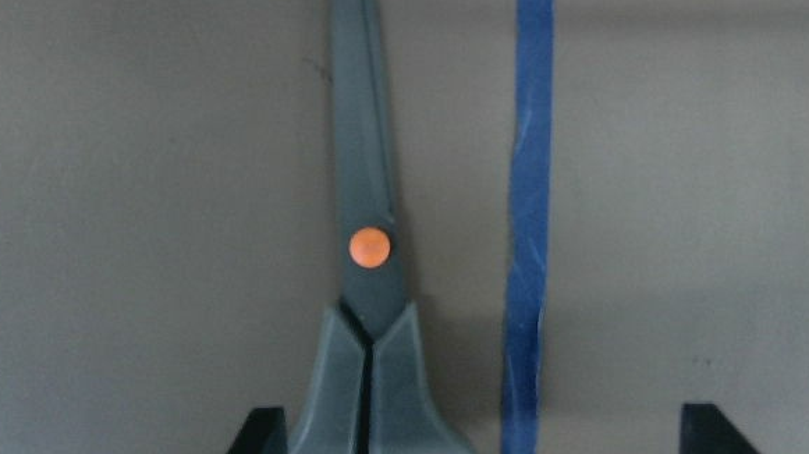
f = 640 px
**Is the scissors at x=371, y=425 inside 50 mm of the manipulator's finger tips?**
Yes.

